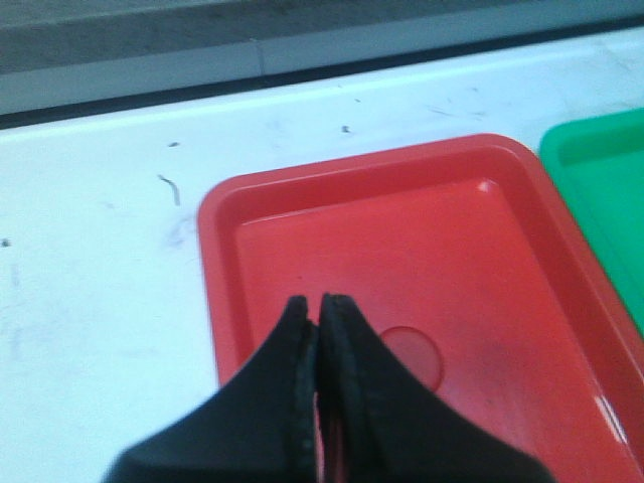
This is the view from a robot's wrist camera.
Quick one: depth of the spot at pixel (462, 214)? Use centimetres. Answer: It's 39.1 centimetres away.
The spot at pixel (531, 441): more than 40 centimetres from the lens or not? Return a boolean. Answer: False
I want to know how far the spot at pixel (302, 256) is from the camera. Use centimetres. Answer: It's roughly 36.8 centimetres from the lens.
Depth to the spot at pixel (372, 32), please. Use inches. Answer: 17.2 inches, roughly.
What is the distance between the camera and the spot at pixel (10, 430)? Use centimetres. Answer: Roughly 30.4 centimetres.
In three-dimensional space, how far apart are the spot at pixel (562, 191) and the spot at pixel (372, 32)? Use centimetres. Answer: About 20.8 centimetres.
